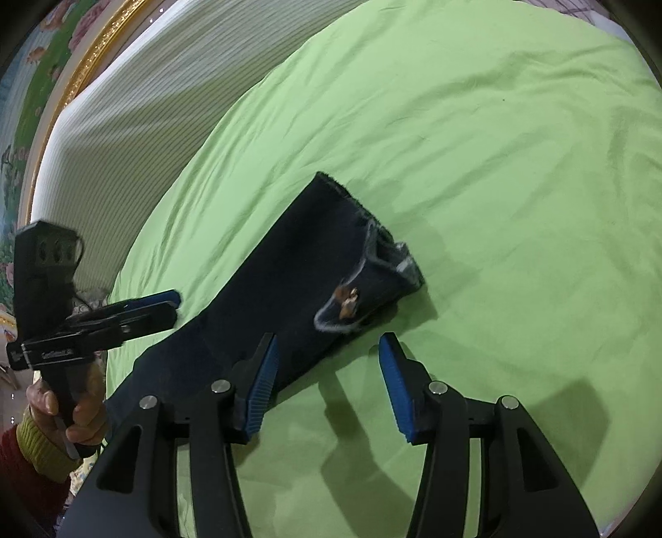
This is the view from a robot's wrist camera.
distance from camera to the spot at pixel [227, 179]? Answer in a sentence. I'd estimate 31.2 cm.
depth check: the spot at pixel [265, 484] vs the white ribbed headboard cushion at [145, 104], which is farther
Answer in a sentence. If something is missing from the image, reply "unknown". The white ribbed headboard cushion at [145, 104] is farther.
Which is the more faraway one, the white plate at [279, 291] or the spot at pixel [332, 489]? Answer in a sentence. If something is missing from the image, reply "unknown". unknown
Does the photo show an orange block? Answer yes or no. no
